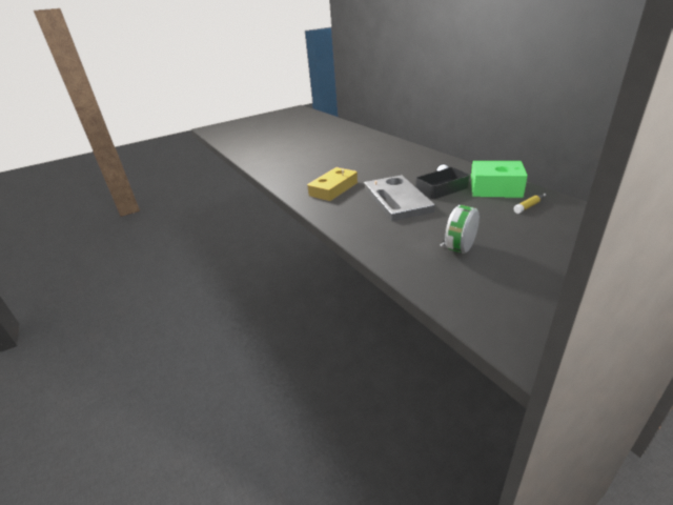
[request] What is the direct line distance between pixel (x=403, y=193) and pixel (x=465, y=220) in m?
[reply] around 0.266 m
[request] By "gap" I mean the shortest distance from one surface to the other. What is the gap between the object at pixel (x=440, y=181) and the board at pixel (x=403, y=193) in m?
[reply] around 0.010 m
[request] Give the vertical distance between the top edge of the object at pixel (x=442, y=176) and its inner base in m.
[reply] around 0.032 m
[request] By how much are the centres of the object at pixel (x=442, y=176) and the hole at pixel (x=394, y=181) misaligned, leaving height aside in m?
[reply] around 0.116 m
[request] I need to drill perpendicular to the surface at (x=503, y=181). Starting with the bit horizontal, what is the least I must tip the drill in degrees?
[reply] around 1 degree
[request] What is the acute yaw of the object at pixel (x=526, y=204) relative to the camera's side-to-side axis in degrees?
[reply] around 36 degrees
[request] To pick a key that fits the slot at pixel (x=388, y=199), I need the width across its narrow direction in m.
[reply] around 0.023 m
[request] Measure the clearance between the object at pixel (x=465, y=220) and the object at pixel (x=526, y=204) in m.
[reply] around 0.151 m
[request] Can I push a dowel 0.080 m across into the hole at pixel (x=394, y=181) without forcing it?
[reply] no
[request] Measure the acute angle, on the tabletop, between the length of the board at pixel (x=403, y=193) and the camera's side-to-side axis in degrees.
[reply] around 75 degrees
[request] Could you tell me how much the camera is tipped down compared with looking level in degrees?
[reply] around 33 degrees
